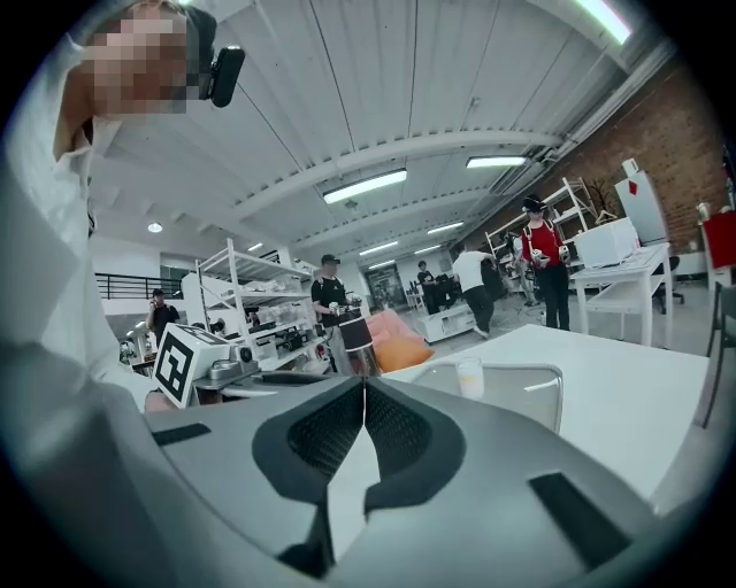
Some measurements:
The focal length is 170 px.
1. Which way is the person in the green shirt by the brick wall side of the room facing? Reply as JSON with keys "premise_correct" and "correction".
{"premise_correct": false, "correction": "The person standing on that side of the room is wearing a red top, not a green shirt."}
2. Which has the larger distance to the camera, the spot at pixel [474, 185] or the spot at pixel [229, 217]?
spot at pixel [474, 185]
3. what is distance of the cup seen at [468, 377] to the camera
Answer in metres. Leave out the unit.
0.30
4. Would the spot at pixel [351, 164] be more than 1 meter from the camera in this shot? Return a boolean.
true
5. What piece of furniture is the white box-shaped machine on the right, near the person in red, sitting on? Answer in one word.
Table
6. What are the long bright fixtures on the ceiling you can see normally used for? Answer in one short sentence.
They are used to light up the room.
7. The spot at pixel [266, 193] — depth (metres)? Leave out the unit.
2.01
